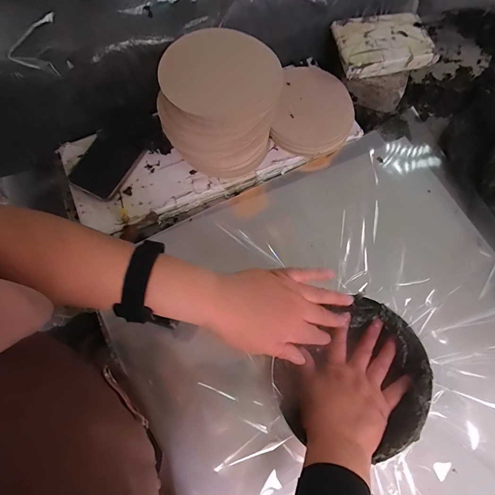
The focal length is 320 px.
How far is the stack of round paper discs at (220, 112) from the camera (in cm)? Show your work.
Opposite edges: (219, 27), (219, 178)
Physical size ≈ 20.2 cm
Size in pixels = 178 - 27 = 151 px
Distance = focal length × physical size / size in pixels = 320 × 20.2 / 151 = 42.8 cm
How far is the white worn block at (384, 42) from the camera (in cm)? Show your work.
Opposite edges: (339, 57), (432, 40)
Physical size ≈ 15.0 cm
Size in pixels = √((432 - 339)² + (57 - 40)²) = 95 px
Distance = focal length × physical size / size in pixels = 320 × 15.0 / 95 = 50.5 cm
